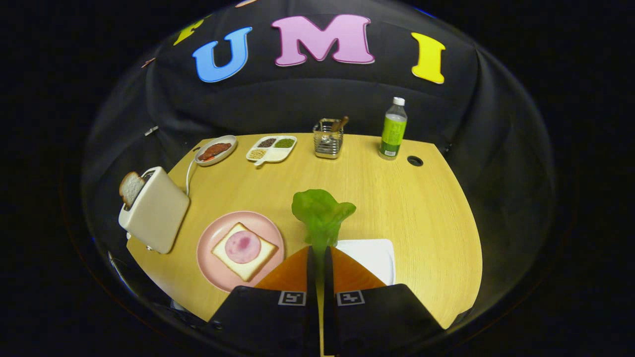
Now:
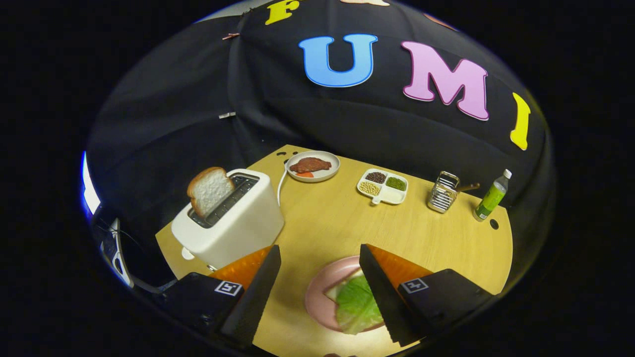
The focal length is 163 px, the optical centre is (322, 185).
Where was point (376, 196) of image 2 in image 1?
[260, 159]
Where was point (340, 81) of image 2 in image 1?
[224, 73]
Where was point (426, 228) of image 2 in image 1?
[312, 177]
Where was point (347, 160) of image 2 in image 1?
[246, 136]
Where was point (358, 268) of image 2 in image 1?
[236, 223]
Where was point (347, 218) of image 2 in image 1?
[235, 185]
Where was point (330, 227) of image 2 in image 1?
[221, 196]
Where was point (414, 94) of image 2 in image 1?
[286, 62]
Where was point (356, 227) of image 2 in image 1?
[241, 190]
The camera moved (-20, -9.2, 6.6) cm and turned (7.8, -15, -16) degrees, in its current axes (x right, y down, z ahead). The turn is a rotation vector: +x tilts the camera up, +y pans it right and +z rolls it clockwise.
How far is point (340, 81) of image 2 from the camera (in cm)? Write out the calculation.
Match in image 1: (224, 73)
Lens distortion: too large to triangulate
Depth ~ 51.0 cm
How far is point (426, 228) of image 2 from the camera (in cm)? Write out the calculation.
Match in image 1: (312, 177)
Lens distortion: too large to triangulate
Depth ~ 36.5 cm
